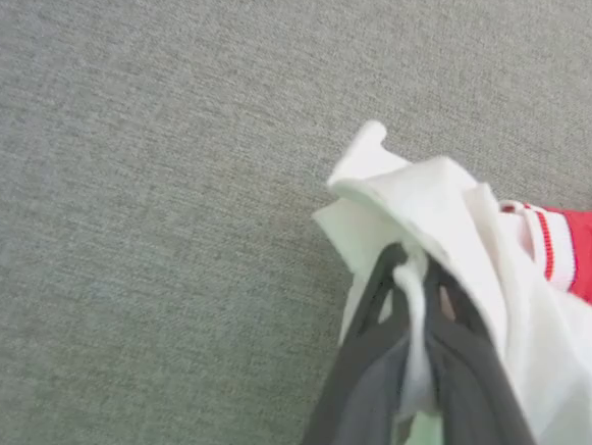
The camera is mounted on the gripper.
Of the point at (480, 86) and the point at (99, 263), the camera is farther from the point at (480, 86).
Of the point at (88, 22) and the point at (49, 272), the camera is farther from the point at (88, 22).
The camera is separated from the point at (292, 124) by 16 centimetres.
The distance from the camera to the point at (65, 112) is 15 centimetres.
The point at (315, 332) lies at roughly 14 centimetres from the camera.
